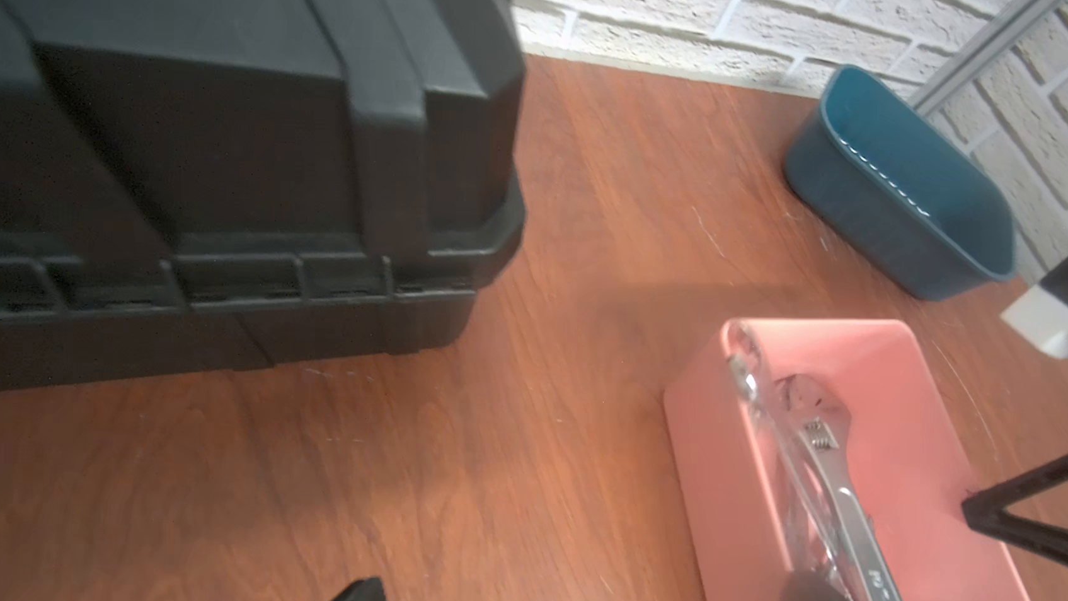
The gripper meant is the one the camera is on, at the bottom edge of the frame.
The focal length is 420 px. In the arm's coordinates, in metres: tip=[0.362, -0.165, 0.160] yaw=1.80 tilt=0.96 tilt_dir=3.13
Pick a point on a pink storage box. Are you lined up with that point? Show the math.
Pink storage box: pixel (956, 577)
Spot straight below the gripper: (496, 570)
Gap right in the picture: about 0.268 m
Gap up in the picture: about -0.004 m
Picture right, in the arm's axes = (cos(yaw), sin(yaw)) = (cos(1.80), sin(1.80)) = (-0.227, 0.974)
Picture up, in the arm's axes = (-sin(yaw), cos(yaw)) = (-0.974, -0.227)
Move = gap right * picture right + gap up * picture up = 0.268 * (-0.227, 0.974) + (-0.004) * (-0.974, -0.227) = (-0.057, 0.262) m
Goal = tip + move = (0.362, -0.165) + (-0.057, 0.262) = (0.305, 0.097) m
Distance to move = sqrt((-0.057)^2 + 0.262^2) = 0.268 m
Lined up (within 0.02 m)? 0.268 >= 0.02, so no
